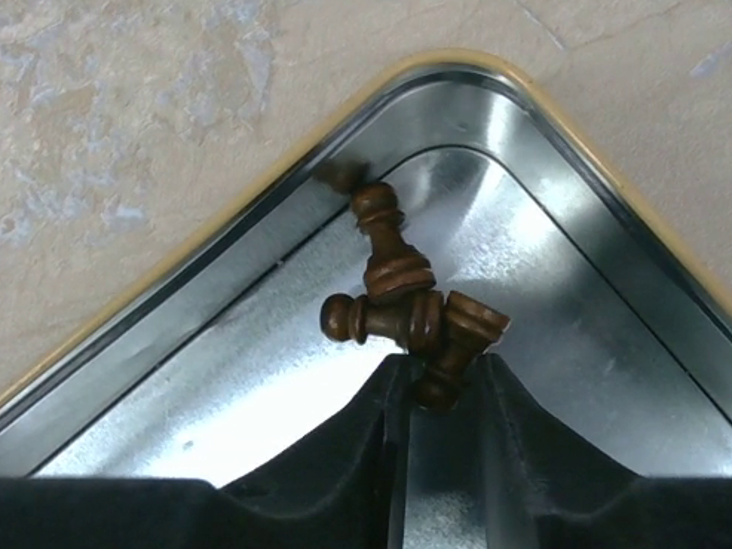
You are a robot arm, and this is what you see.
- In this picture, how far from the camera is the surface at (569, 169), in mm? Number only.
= 117
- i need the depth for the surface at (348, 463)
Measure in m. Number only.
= 0.083
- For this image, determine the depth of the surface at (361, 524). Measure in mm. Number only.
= 69
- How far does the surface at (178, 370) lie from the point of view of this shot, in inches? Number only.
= 6.4
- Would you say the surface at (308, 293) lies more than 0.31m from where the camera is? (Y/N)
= N
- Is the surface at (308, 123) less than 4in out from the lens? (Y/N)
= N
